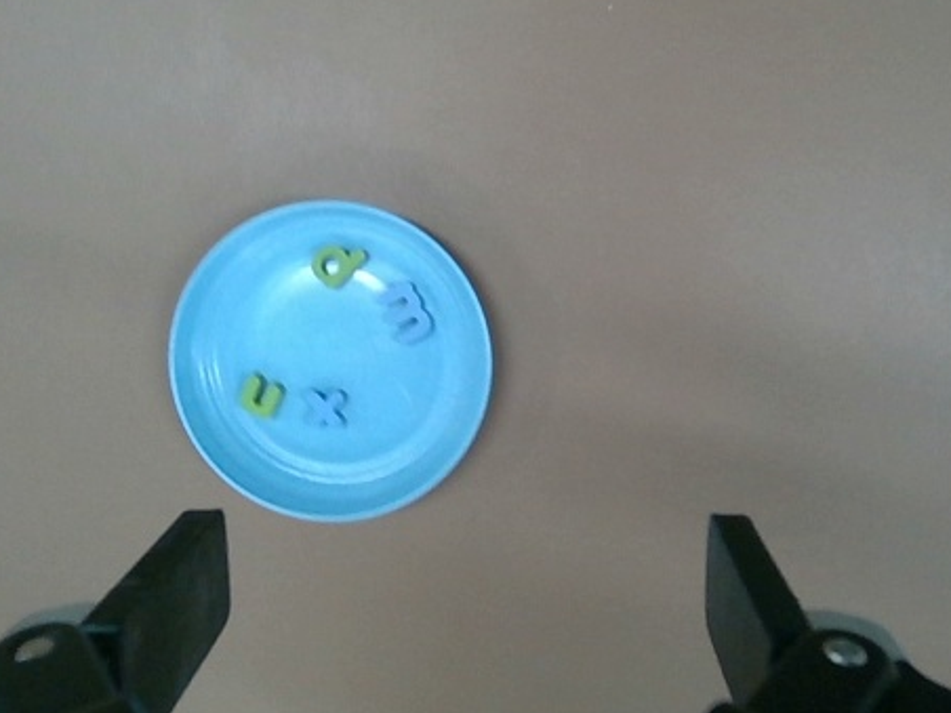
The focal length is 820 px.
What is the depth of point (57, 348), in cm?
52.8
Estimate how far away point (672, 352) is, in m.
0.529
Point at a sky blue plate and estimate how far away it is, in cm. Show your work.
Position in the image: (331, 348)
Endpoints: (216, 246), (445, 475)
Span in pixels = √((445 − 216)² + (475 − 246)²) = 324 px
Physical span ≈ 20.2 cm
Depth = focal length × physical span / span in pixels = 820 × 20.2 / 324 = 51.1 cm
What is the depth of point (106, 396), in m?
0.529
